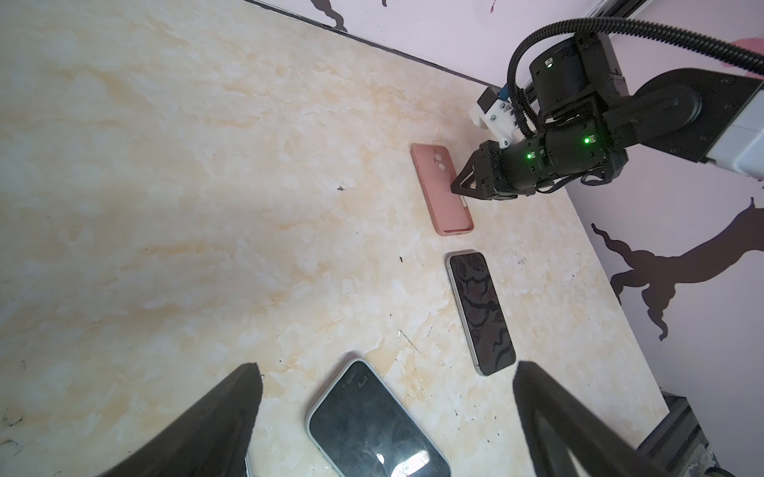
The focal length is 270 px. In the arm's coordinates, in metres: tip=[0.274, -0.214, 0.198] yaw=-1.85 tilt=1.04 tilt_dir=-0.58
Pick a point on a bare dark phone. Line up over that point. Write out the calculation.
Bare dark phone: at (486, 330)
Going straight down, the gripper lands at: (293, 382)
Error right in the picture ≈ 0.241 m
Error up in the picture ≈ 0.058 m
Picture right, in the arm's axes = (cos(yaw), sin(yaw)) = (cos(-1.85), sin(-1.85)) = (-0.276, -0.961)
Picture up, in the arm's axes = (-sin(yaw), cos(yaw)) = (0.961, -0.276)
Move = error right * picture right + error up * picture up = 0.241 * (-0.276, -0.961) + 0.058 * (0.961, -0.276) = (-0.011, -0.248) m
Goal = tip + move = (0.274, -0.214) + (-0.011, -0.248) = (0.263, -0.462) m
Length of the move = sqrt((-0.011)^2 + (-0.248)^2) = 0.248 m
Lined up before the move (within 0.02 m)? 0.248 >= 0.02, so no
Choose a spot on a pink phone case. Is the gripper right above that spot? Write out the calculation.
Pink phone case: at (449, 212)
Going straight down, the gripper lands at: (293, 382)
Error right in the picture ≈ 0.202 m
Error up in the picture ≈ 0.219 m
Picture right, in the arm's axes = (cos(yaw), sin(yaw)) = (cos(-1.85), sin(-1.85)) = (-0.276, -0.961)
Picture up, in the arm's axes = (-sin(yaw), cos(yaw)) = (0.961, -0.276)
Move = error right * picture right + error up * picture up = 0.202 * (-0.276, -0.961) + 0.219 * (0.961, -0.276) = (0.155, -0.255) m
Goal = tip + move = (0.274, -0.214) + (0.155, -0.255) = (0.429, -0.469) m
Length of the move = sqrt(0.155^2 + (-0.255)^2) = 0.298 m
Lined up (within 0.02 m)? 0.298 >= 0.02, so no
